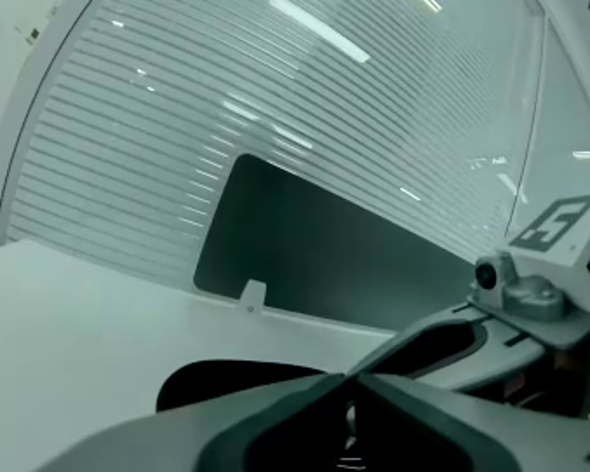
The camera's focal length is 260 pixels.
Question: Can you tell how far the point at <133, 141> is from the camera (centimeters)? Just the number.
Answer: 39.2

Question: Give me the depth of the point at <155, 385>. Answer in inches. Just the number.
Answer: 9.0

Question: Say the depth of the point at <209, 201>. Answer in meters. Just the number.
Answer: 0.428

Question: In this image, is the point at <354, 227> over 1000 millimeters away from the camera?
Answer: no

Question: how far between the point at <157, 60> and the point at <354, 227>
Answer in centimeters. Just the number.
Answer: 44.8

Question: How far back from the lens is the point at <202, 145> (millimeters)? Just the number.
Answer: 422

